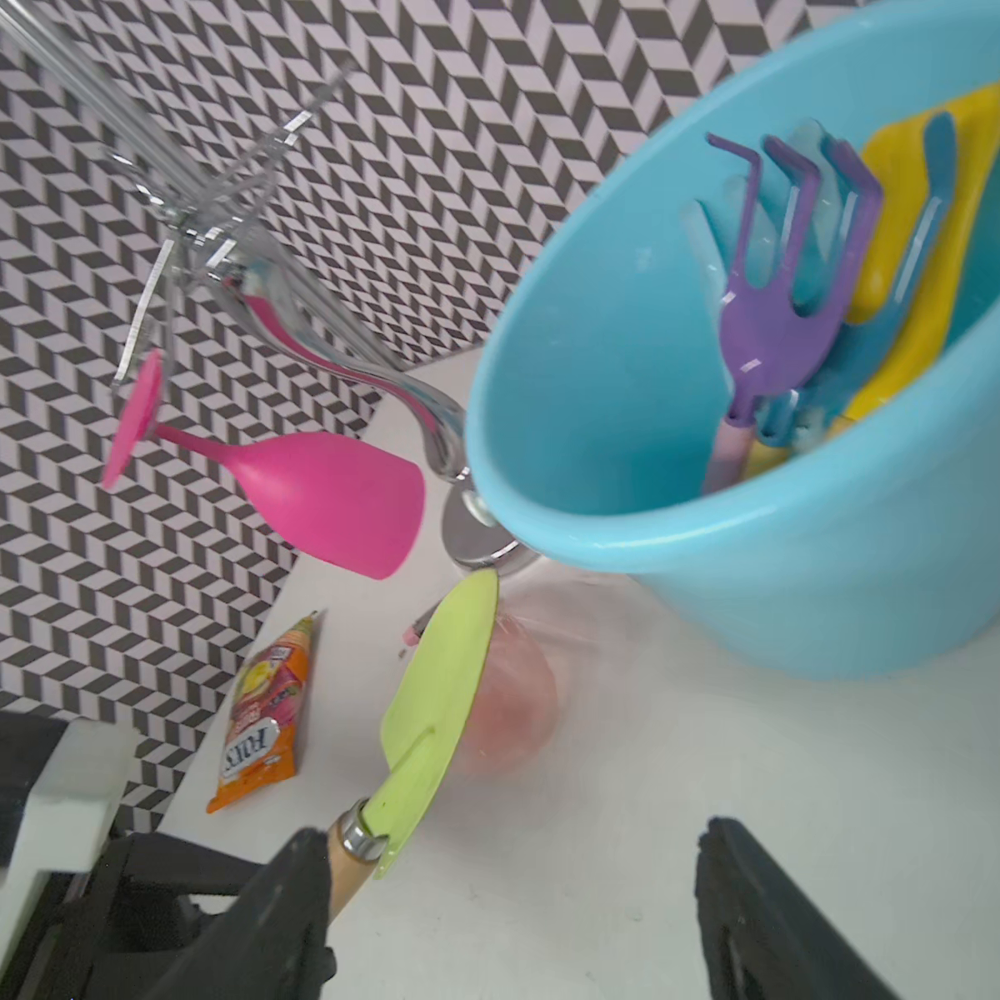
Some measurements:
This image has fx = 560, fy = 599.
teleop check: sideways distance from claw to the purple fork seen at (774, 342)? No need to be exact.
right by 5 inches
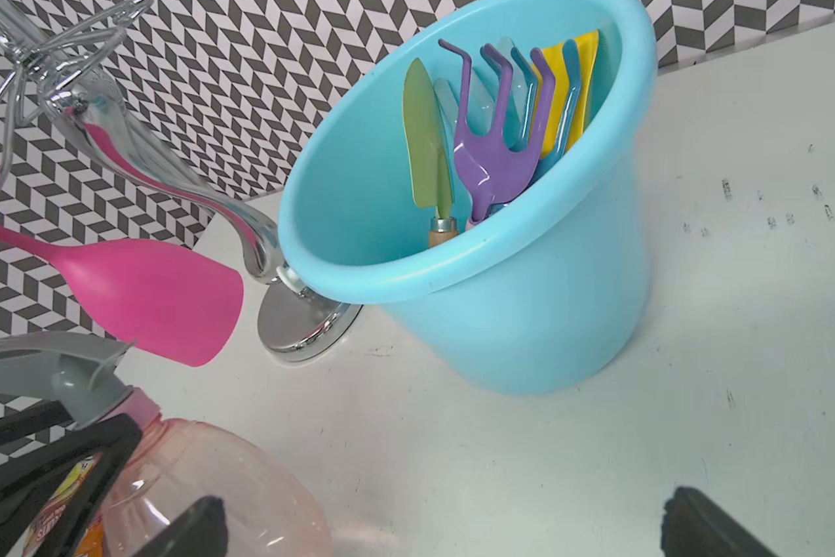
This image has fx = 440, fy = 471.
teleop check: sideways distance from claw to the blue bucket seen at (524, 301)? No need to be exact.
right by 2 inches
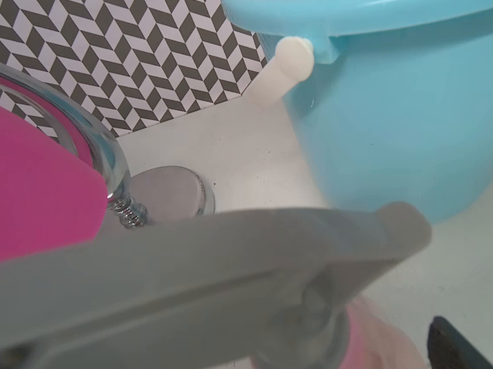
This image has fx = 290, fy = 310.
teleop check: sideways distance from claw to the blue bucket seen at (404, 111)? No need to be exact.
right by 2 inches
